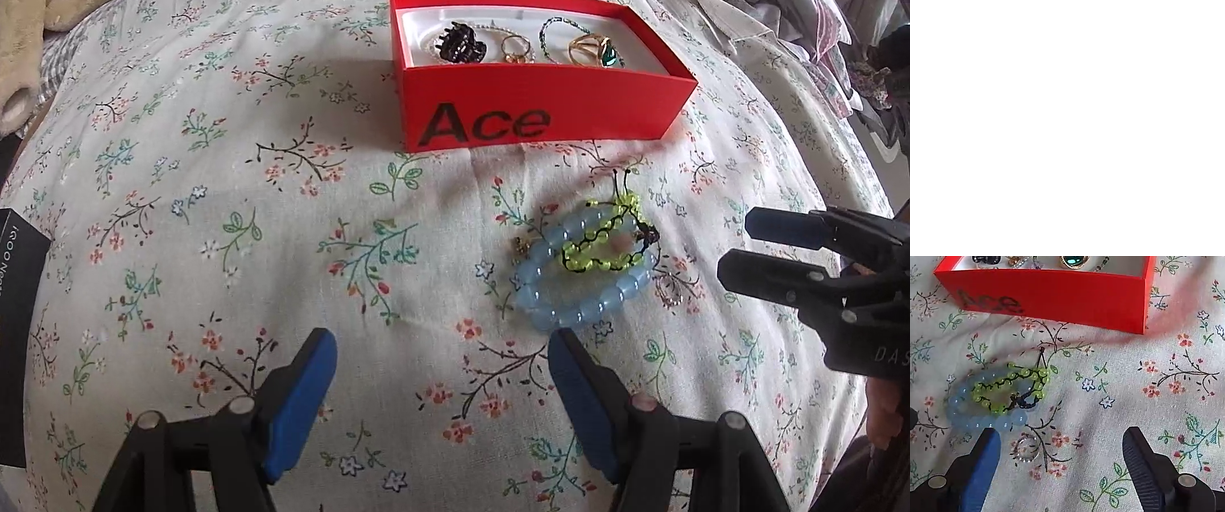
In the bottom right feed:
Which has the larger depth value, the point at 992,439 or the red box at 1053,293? Looks like the red box at 1053,293.
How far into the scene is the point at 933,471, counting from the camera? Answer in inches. Depth: 6.7 in.
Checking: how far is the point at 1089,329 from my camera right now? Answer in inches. Looks like 7.5 in.
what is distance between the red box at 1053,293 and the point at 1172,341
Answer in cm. Best guess: 8.9 cm.
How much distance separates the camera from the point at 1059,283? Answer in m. It's roughly 0.153 m from the lens.
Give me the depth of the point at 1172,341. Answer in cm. I'd estimate 16.5 cm.
